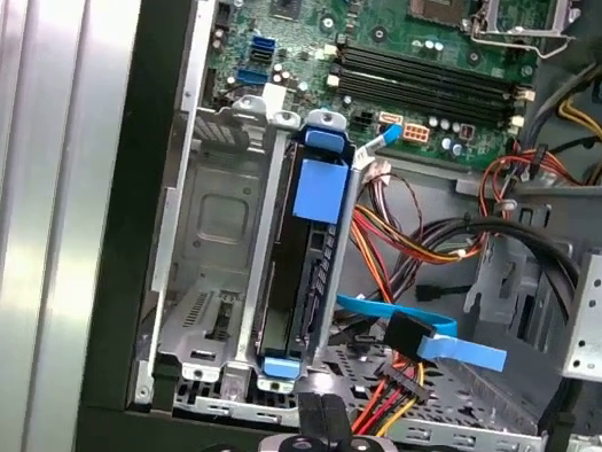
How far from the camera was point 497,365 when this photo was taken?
0.168 metres

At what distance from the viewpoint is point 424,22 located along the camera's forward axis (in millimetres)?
347

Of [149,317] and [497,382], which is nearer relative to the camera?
[149,317]

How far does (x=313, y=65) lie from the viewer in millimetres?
340

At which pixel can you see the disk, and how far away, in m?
[311,269], 0.214 m

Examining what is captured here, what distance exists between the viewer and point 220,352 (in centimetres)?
22.9

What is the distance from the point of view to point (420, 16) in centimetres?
34.3

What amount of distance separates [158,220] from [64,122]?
0.215 metres

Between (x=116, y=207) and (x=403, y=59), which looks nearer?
(x=116, y=207)

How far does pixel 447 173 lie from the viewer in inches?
14.47

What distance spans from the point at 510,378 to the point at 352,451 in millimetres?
249

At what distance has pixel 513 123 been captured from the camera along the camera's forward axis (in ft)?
1.109

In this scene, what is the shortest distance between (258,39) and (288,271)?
196 mm

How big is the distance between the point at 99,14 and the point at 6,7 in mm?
67

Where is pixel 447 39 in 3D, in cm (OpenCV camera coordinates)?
(11.2, -14.2, 34.9)

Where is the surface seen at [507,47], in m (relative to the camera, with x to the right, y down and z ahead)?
(0.159, -0.137, 0.353)

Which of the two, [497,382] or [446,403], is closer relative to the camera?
[446,403]

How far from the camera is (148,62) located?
0.588ft

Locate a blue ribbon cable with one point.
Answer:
[437,344]
